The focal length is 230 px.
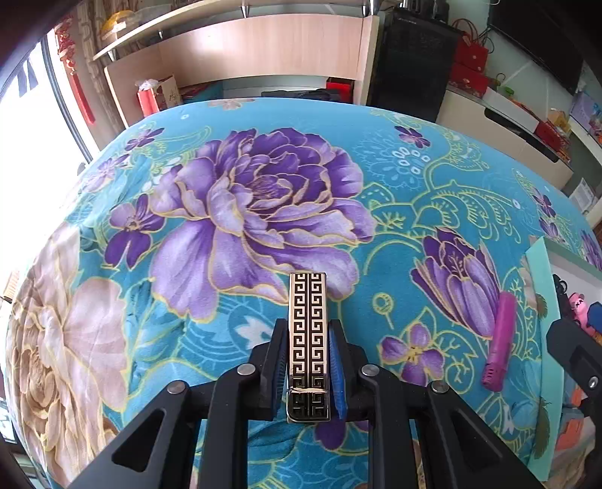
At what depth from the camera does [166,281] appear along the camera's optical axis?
0.138 metres

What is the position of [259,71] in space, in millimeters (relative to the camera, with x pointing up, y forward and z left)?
(1092, 942, 261)

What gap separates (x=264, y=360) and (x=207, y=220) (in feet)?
0.390

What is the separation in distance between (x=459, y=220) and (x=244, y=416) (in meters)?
0.215

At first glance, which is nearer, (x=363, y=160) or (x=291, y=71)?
(x=363, y=160)

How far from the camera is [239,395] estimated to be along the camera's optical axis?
6.4 cm

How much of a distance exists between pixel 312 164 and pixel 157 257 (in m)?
0.153

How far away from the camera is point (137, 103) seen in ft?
2.505

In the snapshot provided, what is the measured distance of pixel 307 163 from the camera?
197 mm

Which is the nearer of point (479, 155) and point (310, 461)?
point (310, 461)

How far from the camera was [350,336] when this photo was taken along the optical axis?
0.410ft

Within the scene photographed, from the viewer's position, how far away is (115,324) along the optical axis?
119 mm

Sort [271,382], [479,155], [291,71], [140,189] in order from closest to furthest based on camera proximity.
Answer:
[271,382], [140,189], [479,155], [291,71]

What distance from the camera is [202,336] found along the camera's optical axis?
12.1 cm

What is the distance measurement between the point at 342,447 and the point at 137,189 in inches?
10.59

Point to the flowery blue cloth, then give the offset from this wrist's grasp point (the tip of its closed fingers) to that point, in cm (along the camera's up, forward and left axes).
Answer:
(263, 210), offset (7.6, 3.9, 3.1)

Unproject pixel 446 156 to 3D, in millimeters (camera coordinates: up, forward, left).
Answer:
(128, 213, -166)

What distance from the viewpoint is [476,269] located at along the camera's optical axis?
0.151 meters
